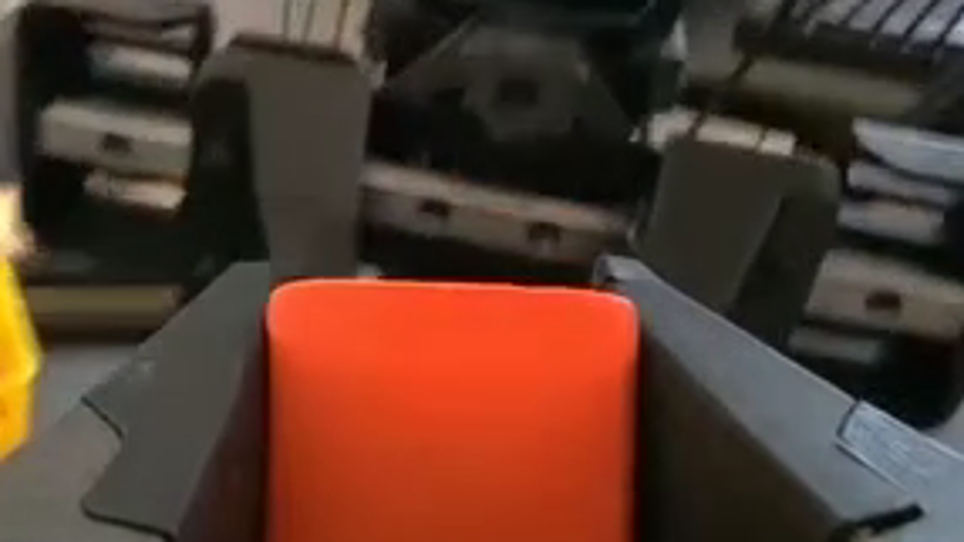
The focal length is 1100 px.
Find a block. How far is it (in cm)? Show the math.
Location: (449, 479)
Edges: (269, 505), (633, 510)
Size in pixels = sqrt((633 - 269)^2 + (510 - 505)^2) = 364 px
Real size ≈ 2.8 cm
Distance from the camera = focal length * real size / size in pixels = 1100 * 2.8 / 364 = 8.5 cm
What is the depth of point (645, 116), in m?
0.21
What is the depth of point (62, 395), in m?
0.56
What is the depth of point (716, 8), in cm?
78.8
